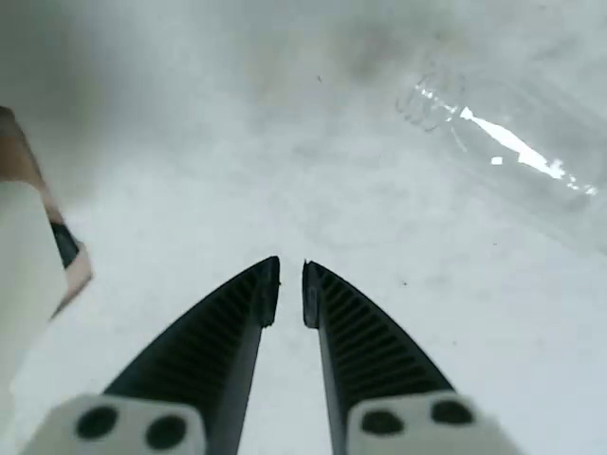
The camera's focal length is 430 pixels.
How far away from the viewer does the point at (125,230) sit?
172 mm

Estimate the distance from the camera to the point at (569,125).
176 mm

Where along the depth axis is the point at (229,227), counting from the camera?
177 mm

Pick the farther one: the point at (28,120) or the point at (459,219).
the point at (459,219)

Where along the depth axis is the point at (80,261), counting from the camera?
173 mm

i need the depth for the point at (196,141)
160 mm

